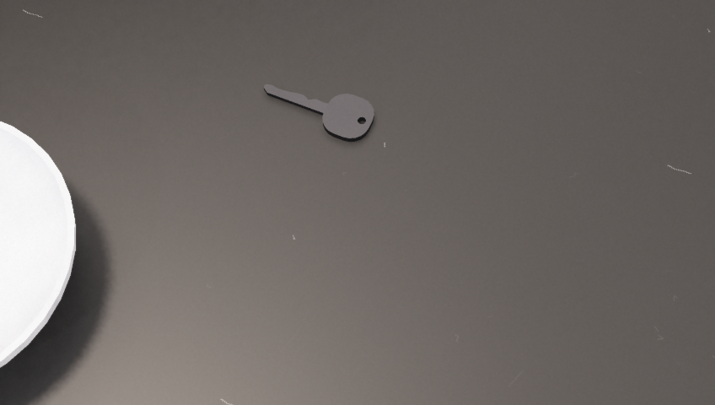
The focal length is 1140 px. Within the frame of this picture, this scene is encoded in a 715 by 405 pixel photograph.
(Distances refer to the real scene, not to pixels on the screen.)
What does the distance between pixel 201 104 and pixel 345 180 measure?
8.3 cm

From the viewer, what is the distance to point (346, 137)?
1.798 ft

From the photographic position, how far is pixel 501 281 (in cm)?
51.8

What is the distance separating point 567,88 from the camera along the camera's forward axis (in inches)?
22.14

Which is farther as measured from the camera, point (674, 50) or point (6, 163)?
point (674, 50)

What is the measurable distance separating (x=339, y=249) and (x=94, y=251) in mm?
113

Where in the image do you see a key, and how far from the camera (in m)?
[334, 112], 0.554 m

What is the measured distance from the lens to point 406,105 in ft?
1.836

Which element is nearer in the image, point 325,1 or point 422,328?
point 422,328

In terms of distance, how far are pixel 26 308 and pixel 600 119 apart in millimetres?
282

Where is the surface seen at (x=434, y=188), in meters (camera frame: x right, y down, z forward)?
(0.036, -0.007, 0.539)

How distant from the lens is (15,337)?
0.495 m

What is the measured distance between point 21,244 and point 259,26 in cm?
16.1

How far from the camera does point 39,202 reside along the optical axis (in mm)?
522

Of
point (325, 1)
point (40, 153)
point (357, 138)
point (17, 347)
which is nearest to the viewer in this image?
point (17, 347)

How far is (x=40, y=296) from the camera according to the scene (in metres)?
0.504

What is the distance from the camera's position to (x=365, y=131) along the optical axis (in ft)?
1.802

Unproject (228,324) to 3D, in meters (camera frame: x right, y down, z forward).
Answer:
(-0.057, 0.054, 0.511)
